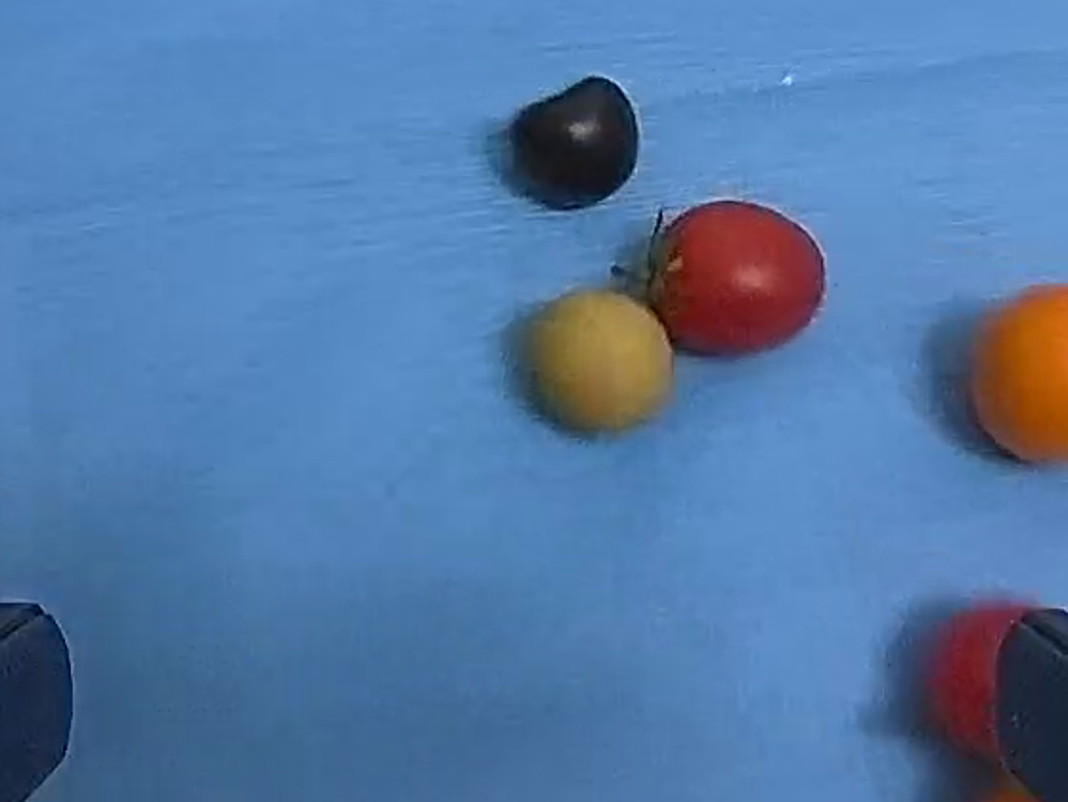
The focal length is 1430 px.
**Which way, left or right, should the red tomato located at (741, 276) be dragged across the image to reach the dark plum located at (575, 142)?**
left

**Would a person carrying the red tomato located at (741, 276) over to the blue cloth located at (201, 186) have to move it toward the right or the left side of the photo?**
left

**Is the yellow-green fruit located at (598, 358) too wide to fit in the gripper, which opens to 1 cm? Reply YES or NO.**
YES

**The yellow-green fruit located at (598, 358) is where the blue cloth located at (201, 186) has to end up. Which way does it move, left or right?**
right

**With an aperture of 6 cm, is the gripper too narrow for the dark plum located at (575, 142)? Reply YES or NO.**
NO

